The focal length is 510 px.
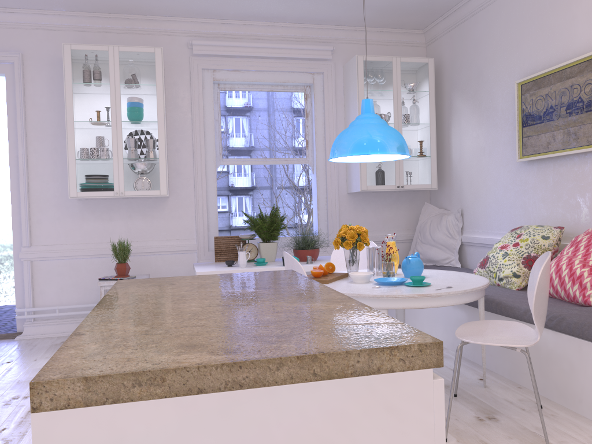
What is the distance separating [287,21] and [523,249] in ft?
10.2

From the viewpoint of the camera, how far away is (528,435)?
2.37 m

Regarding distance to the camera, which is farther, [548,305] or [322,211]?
[322,211]

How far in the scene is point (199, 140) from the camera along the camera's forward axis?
16.3 feet

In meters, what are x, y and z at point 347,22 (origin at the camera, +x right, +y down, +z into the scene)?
(0.52, -1.99, 5.11)

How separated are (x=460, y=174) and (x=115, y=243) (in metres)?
3.34

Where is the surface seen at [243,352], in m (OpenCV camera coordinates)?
(-0.09, 0.22, 0.85)

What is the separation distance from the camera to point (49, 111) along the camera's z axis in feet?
15.3

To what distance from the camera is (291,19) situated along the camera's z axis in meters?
4.99

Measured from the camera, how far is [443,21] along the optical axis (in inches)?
200

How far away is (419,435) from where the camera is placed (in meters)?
0.88

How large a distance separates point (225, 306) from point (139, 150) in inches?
138

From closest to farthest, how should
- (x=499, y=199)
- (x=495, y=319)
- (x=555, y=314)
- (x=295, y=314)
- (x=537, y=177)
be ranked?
(x=295, y=314) → (x=555, y=314) → (x=495, y=319) → (x=537, y=177) → (x=499, y=199)

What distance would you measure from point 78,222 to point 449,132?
3.67m

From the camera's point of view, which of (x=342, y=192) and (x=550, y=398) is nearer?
(x=550, y=398)

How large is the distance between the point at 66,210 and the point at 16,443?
8.69ft

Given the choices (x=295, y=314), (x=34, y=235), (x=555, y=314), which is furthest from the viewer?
(x=34, y=235)

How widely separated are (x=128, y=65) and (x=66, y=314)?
2.29m

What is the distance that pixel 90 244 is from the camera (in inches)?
187

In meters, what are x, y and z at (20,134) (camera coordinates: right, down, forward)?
(-2.47, -0.78, 4.59)

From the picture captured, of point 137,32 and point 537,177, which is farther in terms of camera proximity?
point 137,32

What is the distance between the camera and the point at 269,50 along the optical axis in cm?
503

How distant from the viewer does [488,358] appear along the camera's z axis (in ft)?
10.9
